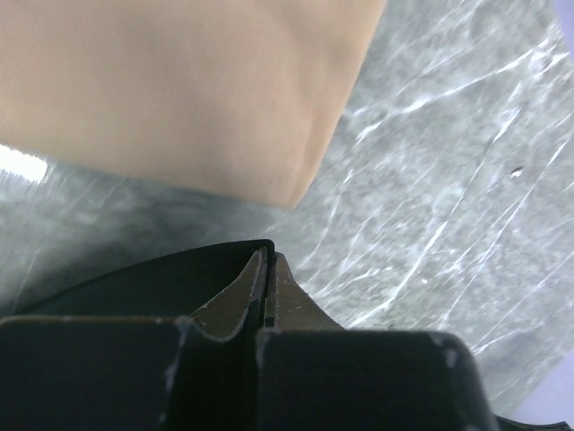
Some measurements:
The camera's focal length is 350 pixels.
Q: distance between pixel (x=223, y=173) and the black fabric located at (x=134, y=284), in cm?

Roughly 9.3 cm.

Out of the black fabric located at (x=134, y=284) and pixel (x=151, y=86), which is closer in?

That's pixel (x=151, y=86).

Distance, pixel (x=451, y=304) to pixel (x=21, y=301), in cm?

It comes to 40.0 cm.

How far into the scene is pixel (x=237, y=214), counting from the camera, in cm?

I'd estimate 22.3 cm.

